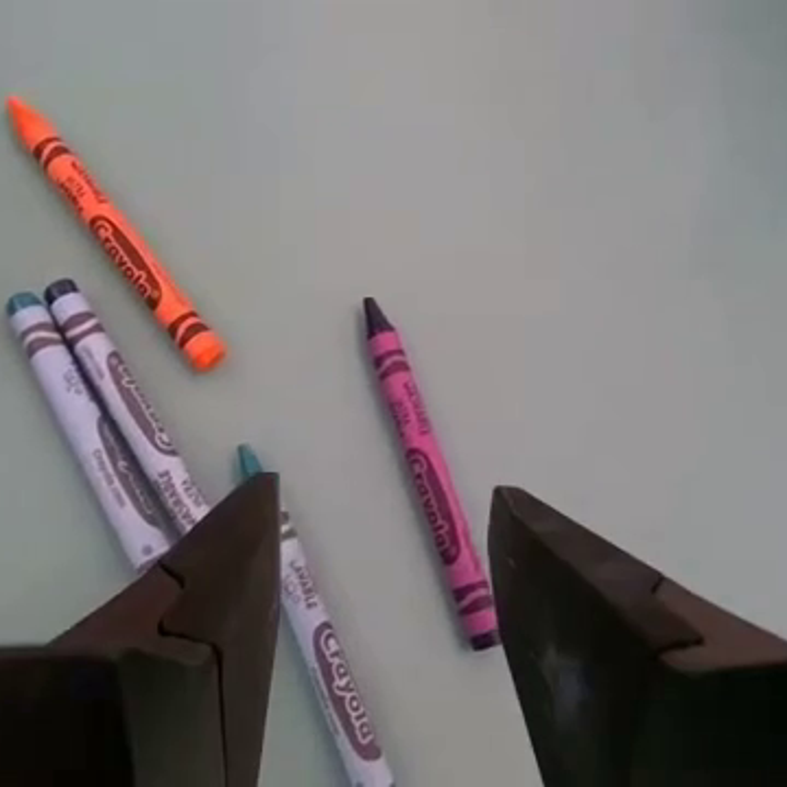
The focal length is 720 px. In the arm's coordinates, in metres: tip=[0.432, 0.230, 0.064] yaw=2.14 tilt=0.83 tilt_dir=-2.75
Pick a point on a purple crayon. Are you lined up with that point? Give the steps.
Purple crayon: pixel (425, 468)
Where the gripper would land, going straight down: (320, 589)
Gap right in the picture ≈ 0.027 m
Gap up in the picture ≈ 0.030 m
Picture right, in the arm's axes = (cos(yaw), sin(yaw)) = (cos(2.14), sin(2.14)) = (-0.539, 0.842)
Picture up, in the arm's axes = (-sin(yaw), cos(yaw)) = (-0.842, -0.539)
Move = gap right * picture right + gap up * picture up = 0.027 * (-0.539, 0.842) + 0.030 * (-0.842, -0.539) = (-0.040, 0.007) m
Target = tip + move = (0.432, 0.230) + (-0.040, 0.007) = (0.392, 0.237) m
Distance to move = sqrt((-0.040)^2 + 0.007^2) = 0.041 m
Lined up (within 0.02 m)? 0.041 >= 0.02, so no
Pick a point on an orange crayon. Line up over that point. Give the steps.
Orange crayon: pixel (110, 228)
Where the gripper would land, going straight down: (320, 589)
Gap right in the picture ≈ -0.056 m
Gap up in the picture ≈ 0.086 m
Picture right, in the arm's axes = (cos(yaw), sin(yaw)) = (cos(2.14), sin(2.14)) = (-0.539, 0.842)
Picture up, in the arm's axes = (-sin(yaw), cos(yaw)) = (-0.842, -0.539)
Move = gap right * picture right + gap up * picture up = -0.056 * (-0.539, 0.842) + 0.086 * (-0.842, -0.539) = (-0.042, -0.094) m
Target = tip + move = (0.432, 0.230) + (-0.042, -0.094) = (0.390, 0.136) m
Distance to move = sqrt((-0.042)^2 + (-0.094)^2) = 0.103 m
Lined up before the move (within 0.02 m)? 0.103 >= 0.02, so no
